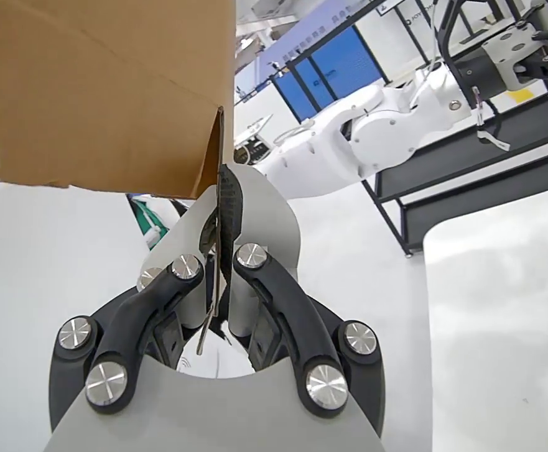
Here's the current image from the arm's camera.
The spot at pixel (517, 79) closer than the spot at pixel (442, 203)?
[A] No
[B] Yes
[B]
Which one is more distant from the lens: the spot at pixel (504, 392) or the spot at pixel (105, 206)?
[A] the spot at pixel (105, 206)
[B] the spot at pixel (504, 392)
[B]
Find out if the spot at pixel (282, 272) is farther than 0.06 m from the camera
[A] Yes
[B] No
[A]
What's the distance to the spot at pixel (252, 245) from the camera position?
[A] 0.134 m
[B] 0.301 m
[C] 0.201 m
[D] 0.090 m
[D]
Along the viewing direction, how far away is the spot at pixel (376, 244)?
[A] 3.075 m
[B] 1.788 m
[B]
